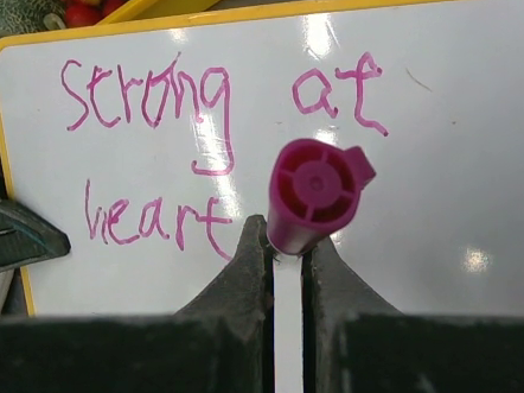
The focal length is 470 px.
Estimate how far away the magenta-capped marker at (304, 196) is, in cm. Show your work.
Actual span ≈ 1.3 cm
Edge pixels: (269, 191), (357, 205)
Apparent span = √((357 - 269)² + (205 - 191)²) = 89 px
Distance from the camera = focal length · actual span / apparent span = 470 · 1.3 / 89 = 6.9 cm
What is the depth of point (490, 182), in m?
0.171
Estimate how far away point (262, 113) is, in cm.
20.9
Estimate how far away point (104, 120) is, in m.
0.254
